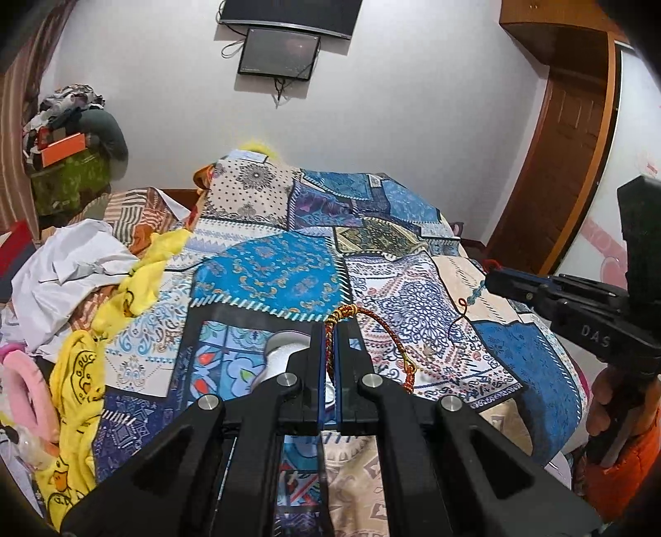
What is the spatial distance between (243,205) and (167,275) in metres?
0.280

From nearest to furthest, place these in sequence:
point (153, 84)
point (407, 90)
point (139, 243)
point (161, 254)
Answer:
point (161, 254) → point (139, 243) → point (153, 84) → point (407, 90)

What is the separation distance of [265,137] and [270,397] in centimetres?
152.7

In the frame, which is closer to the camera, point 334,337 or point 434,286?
point 334,337

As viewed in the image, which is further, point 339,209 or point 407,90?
point 407,90

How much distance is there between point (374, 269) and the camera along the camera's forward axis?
16.96 inches

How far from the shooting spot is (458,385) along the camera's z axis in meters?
0.222

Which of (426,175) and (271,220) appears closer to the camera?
(271,220)

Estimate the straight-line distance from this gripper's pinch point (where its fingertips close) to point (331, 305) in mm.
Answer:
222

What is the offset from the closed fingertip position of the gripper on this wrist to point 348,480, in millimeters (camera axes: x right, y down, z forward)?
(14, 135, 18)

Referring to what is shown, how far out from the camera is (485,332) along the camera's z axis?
0.991ft

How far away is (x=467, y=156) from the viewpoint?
5.300 feet

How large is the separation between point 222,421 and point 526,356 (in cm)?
39.8

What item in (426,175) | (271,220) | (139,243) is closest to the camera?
(271,220)

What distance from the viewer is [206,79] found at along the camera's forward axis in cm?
100.3

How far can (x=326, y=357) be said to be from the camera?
0.303 ft

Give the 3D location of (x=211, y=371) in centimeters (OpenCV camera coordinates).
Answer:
(-12.4, 10.8, 22.6)

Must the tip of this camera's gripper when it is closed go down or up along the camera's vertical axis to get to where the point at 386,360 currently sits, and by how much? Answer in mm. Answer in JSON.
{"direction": "down", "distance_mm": 65}

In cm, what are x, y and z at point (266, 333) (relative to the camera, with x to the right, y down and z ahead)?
(-7.6, 7.8, 28.2)

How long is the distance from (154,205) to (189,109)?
0.749m

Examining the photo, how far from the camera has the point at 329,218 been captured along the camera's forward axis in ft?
2.382

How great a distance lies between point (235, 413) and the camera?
0.206 feet

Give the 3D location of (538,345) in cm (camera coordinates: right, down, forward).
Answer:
(35.6, 13.6, 31.2)

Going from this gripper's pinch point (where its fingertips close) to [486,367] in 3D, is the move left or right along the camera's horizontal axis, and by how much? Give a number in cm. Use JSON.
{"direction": "right", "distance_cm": 18.5}

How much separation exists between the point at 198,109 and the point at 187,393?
1499 millimetres

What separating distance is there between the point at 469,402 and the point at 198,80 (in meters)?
1.673

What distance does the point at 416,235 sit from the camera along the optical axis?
726 mm
